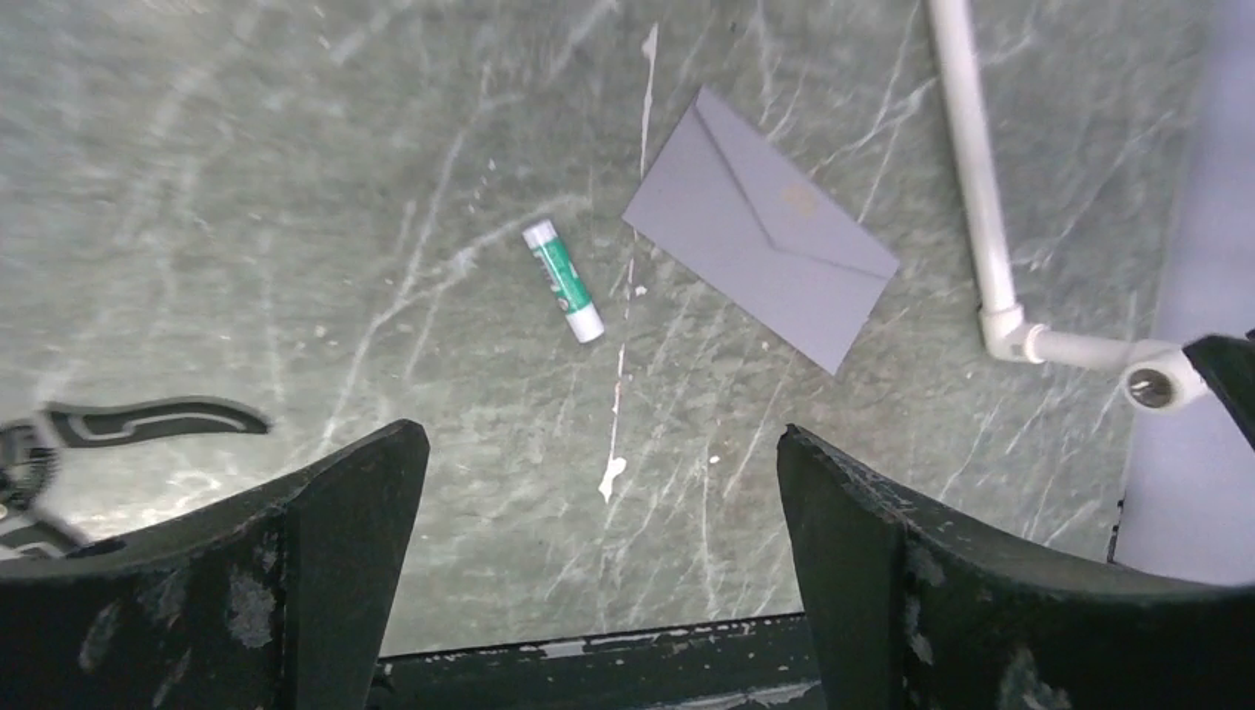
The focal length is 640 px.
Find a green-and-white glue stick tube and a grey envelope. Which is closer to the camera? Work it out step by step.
Green-and-white glue stick tube: at (542, 237), depth ≈ 39.9 cm
Grey envelope: at (730, 207), depth ≈ 46.0 cm
Compare the depths: 39.9 < 46.0
Answer: green-and-white glue stick tube
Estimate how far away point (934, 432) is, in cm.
57.1
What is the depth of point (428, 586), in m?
0.420
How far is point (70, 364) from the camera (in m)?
0.333
